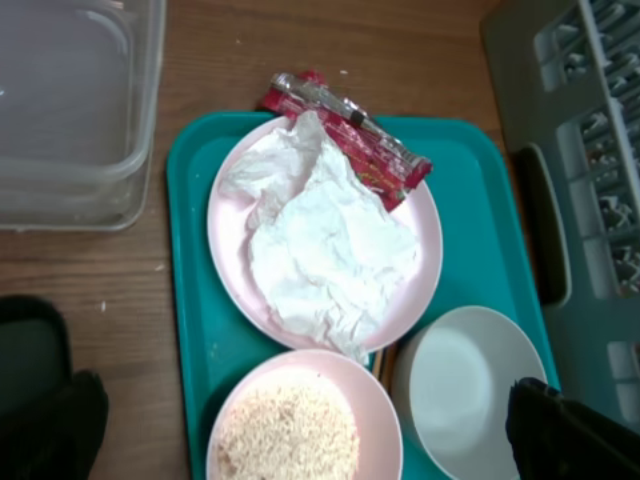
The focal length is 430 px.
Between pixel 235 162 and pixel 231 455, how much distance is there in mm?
196

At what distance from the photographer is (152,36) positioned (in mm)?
218

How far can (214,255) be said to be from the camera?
0.285m

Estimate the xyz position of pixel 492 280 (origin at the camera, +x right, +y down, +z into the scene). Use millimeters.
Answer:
(154, 36, 390)

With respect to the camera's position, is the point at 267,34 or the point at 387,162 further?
the point at 267,34

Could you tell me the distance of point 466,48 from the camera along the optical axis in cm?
45.9

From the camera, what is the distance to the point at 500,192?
406 mm

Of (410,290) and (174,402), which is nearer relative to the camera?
(174,402)

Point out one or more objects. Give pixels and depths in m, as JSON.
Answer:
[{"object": "snack wrapper", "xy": [346, 123], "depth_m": 0.318}]

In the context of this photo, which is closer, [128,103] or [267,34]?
[128,103]

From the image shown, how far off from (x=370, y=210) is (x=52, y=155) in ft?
0.737

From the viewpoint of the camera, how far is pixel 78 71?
11.85 inches

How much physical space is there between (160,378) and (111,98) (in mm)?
198

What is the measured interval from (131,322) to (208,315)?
0.162 feet

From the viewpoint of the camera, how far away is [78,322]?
266 millimetres

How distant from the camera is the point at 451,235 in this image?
0.386 m

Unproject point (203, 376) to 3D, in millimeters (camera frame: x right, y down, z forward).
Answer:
(-76, 89, 281)

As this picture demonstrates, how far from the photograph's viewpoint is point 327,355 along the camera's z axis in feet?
0.896
